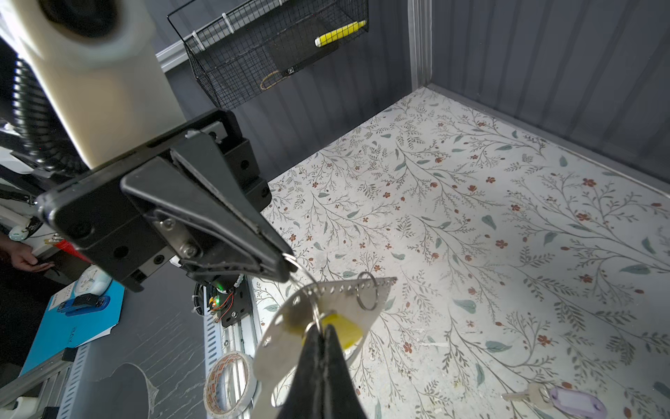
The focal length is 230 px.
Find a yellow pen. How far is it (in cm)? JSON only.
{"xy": [338, 32], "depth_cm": 48.6}
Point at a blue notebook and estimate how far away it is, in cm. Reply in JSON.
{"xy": [83, 326], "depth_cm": 64.2}
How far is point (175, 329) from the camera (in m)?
0.545
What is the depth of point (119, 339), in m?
0.584
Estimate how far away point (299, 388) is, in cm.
6.4
